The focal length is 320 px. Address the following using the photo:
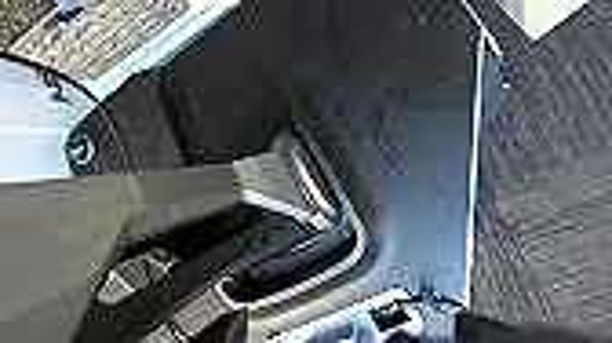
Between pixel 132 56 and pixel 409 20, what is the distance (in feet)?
2.085

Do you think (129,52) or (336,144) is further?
(129,52)

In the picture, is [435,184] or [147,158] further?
[147,158]

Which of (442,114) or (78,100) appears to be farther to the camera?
(78,100)

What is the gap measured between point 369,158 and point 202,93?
0.998 ft

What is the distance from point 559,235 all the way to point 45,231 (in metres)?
0.771

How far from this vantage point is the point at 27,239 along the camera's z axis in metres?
0.110

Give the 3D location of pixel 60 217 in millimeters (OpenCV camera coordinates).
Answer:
(-92, 17, 123)

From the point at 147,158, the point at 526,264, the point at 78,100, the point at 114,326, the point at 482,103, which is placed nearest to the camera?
the point at 114,326

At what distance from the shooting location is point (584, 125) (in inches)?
22.69

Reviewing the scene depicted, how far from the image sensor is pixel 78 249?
0.123 metres

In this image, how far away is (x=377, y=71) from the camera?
396 mm

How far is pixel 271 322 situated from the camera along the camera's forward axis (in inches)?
16.84

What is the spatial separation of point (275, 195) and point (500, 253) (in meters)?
0.568

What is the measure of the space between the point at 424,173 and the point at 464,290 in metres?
0.137

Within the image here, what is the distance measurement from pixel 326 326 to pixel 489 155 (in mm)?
469

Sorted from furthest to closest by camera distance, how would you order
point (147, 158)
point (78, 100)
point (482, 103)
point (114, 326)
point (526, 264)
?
point (78, 100)
point (526, 264)
point (147, 158)
point (482, 103)
point (114, 326)

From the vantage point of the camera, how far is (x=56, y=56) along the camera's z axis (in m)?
0.632

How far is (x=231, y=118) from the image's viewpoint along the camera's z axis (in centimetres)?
49.7

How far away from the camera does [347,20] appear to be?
410mm

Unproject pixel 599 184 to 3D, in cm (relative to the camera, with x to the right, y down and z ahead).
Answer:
(55.3, 1.8, 57.7)

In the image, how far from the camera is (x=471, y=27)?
1.186 ft

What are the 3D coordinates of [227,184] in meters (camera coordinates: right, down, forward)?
(-0.053, 0.008, 0.244)
